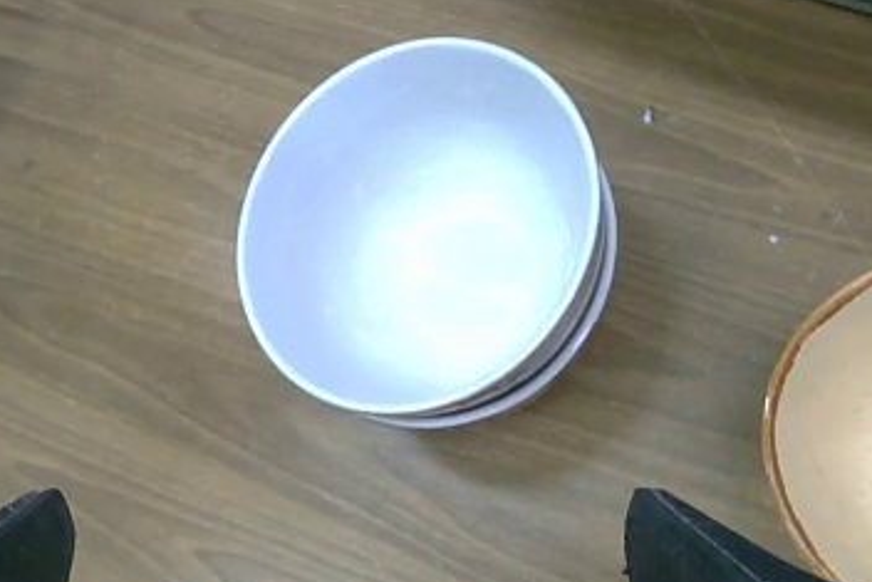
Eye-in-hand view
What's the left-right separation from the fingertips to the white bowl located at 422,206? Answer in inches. 0.8 in right.
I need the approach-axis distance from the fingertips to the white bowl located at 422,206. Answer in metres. About 0.181 m.
